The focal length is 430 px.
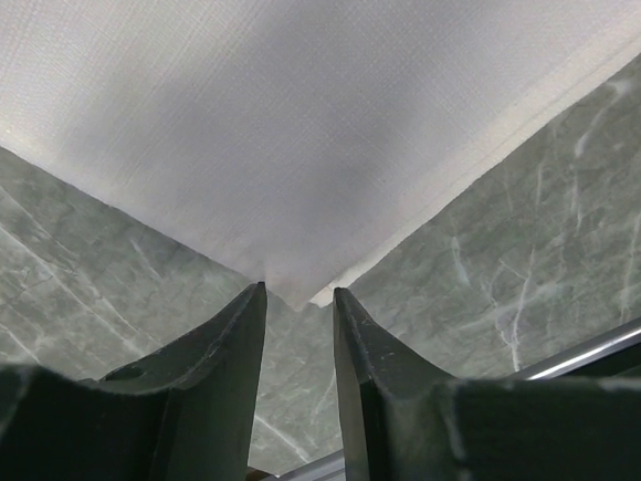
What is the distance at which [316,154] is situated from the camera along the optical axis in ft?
0.43

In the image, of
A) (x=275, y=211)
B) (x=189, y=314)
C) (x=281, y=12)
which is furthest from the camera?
(x=189, y=314)

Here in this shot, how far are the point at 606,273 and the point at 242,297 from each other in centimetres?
14.5

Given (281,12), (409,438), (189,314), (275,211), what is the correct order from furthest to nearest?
(189,314) → (275,211) → (281,12) → (409,438)

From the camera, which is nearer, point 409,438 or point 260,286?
point 409,438

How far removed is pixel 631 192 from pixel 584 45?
0.06 meters

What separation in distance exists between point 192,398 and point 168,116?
8.5cm

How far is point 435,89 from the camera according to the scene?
0.390 ft

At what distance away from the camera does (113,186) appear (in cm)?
13.4

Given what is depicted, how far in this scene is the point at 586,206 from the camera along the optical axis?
14.9cm

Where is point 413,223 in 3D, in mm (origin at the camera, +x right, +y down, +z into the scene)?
(32, -6, 150)

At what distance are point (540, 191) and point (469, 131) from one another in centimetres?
3.8

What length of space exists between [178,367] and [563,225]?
0.14m

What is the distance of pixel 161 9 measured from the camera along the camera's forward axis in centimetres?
10.2

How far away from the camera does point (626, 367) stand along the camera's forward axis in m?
0.21

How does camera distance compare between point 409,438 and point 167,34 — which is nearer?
point 409,438

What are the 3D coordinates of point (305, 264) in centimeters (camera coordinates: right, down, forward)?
(-0.6, 0.9, 16.0)

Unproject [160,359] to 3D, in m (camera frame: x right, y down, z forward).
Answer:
(-0.031, 0.023, 0.082)

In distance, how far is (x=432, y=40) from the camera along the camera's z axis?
0.11 metres

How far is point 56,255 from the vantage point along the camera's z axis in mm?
150

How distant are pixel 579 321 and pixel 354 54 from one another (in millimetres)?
159

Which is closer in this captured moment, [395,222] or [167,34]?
[167,34]

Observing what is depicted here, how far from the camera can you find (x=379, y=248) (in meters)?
0.16
